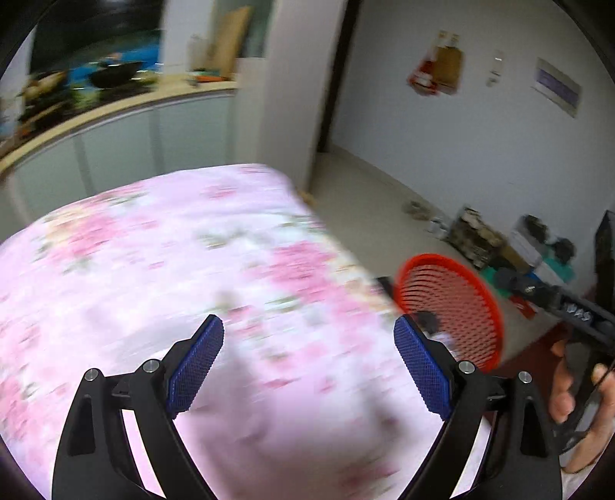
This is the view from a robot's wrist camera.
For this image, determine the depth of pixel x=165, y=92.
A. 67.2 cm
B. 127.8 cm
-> A
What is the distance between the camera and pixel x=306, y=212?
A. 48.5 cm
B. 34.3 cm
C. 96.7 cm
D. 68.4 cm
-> B
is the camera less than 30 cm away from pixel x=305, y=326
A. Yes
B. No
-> A
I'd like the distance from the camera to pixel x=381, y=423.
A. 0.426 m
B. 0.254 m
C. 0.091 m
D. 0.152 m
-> D
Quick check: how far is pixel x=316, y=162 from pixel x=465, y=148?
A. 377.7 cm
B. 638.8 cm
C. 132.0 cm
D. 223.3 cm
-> C
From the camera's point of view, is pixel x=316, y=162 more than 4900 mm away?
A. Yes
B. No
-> B
